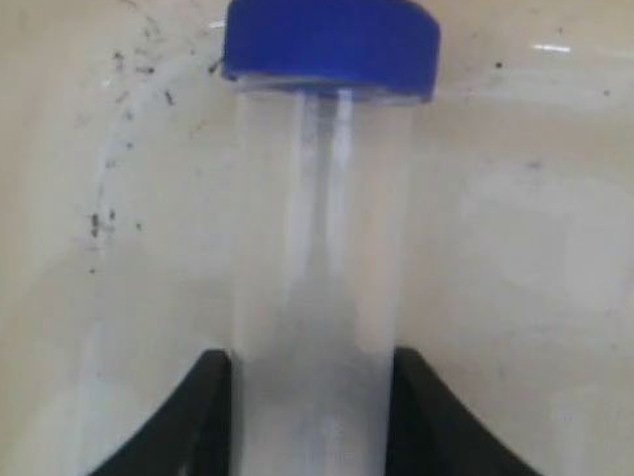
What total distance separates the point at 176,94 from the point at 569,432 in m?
0.10

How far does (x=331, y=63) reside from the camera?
0.08 metres

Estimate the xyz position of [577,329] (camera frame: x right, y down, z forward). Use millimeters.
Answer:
(49, 17, 121)

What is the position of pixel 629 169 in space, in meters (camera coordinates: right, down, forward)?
(0.056, -0.012, 0.115)

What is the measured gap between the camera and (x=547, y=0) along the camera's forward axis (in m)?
0.11

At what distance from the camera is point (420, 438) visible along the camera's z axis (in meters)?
0.09

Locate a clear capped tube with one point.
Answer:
(316, 269)

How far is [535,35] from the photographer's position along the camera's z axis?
0.11 m

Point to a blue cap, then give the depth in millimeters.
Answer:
(329, 38), 81 millimeters

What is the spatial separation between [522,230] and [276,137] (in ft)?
0.17

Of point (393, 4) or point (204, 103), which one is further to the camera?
point (204, 103)

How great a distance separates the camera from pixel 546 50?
0.11 metres

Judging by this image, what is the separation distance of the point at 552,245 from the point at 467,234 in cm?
1.5

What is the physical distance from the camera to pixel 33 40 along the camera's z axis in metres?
0.11

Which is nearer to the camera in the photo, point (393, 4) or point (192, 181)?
point (393, 4)

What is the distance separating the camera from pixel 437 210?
0.394ft

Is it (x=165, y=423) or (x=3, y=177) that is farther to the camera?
(x=3, y=177)

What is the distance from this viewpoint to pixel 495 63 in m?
0.11

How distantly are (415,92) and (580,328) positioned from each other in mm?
60
